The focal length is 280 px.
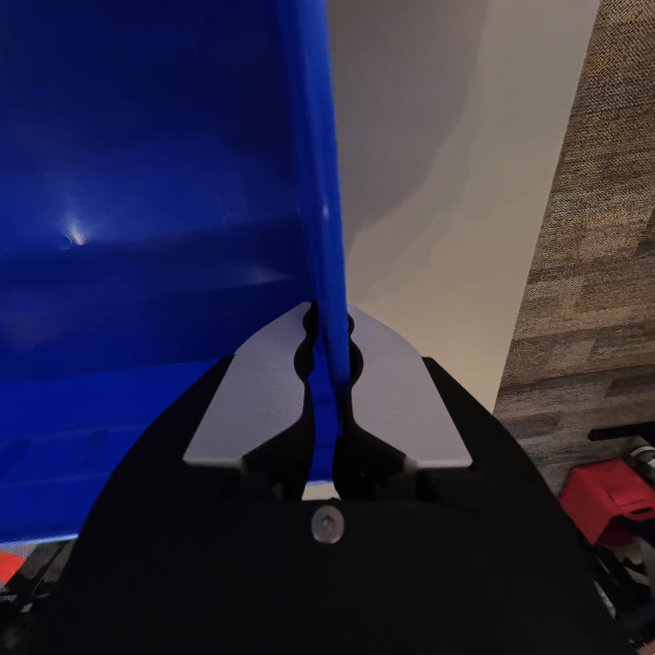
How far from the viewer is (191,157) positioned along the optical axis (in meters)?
0.137

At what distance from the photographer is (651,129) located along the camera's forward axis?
0.793 metres

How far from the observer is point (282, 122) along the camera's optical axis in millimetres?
130

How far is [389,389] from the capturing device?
0.270 ft

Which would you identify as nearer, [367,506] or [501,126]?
[367,506]

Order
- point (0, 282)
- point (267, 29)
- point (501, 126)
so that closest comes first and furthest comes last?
point (267, 29) < point (501, 126) < point (0, 282)

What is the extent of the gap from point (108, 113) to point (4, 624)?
2977mm

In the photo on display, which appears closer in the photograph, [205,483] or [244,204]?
[205,483]

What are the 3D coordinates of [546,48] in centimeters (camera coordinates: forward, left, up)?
(12.6, -9.8, 12.5)

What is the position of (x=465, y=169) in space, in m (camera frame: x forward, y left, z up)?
(0.149, -0.073, 0.083)

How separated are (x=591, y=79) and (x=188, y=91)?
1.097 meters

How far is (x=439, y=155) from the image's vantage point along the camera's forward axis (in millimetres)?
145

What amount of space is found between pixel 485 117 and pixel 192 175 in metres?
0.147

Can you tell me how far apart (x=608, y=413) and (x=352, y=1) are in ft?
6.691

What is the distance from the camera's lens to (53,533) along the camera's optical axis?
13.7cm

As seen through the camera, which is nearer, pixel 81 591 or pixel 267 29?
pixel 81 591

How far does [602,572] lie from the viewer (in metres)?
1.836

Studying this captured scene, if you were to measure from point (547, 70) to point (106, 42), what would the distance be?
0.191 meters

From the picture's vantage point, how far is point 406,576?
0.043 m

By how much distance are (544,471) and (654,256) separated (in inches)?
52.16

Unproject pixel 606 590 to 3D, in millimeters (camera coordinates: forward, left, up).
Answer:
(1789, -1779, -1679)

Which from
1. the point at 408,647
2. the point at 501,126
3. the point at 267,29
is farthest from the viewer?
the point at 501,126

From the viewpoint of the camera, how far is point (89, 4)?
0.108m
